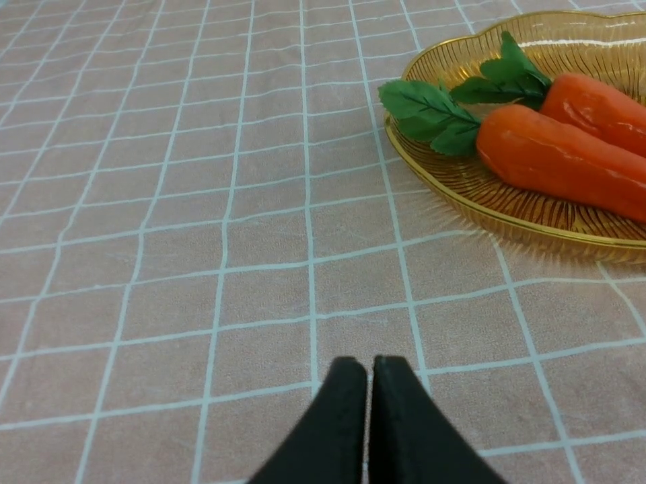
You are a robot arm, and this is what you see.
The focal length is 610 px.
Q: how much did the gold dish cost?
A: I can't tell its price from a photo.
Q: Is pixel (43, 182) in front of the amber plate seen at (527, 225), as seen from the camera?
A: no
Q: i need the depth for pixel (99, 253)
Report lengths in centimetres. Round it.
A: 34 centimetres
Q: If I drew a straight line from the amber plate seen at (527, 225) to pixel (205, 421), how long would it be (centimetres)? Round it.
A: 17 centimetres
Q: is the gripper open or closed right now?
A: It looks closed or very nearly so, with only a thin gap between the two dark fingertips.
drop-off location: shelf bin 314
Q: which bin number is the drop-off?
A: The drop-off is shelf bin 314.
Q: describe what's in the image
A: A dark gripper points over a grey-beige surface with a pale blue grid, with two orange carrots with green leaves in a shiny gold ribbed dish at the upper right.
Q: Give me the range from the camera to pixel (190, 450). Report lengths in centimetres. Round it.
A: 24 centimetres
